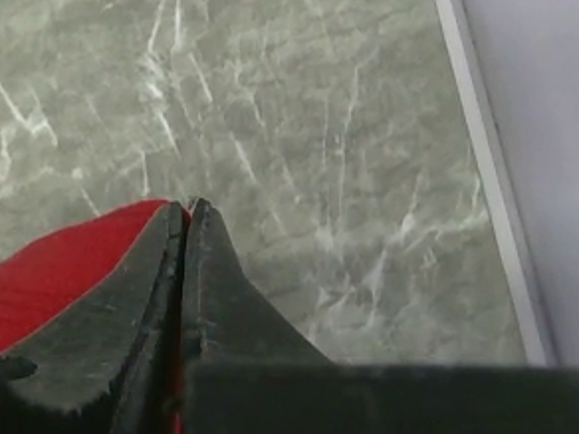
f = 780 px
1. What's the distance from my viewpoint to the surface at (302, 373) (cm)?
About 3.5 centimeters from the camera.
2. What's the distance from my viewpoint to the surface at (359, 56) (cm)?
About 38.6 centimeters from the camera.
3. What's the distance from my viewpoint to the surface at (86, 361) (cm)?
About 7.9 centimeters from the camera.
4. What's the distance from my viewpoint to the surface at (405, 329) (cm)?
About 36.8 centimeters from the camera.
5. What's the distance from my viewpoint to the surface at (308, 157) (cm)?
About 37.4 centimeters from the camera.
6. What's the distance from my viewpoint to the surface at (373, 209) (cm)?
About 37.4 centimeters from the camera.
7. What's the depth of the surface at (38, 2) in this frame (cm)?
Around 36.6 centimeters.
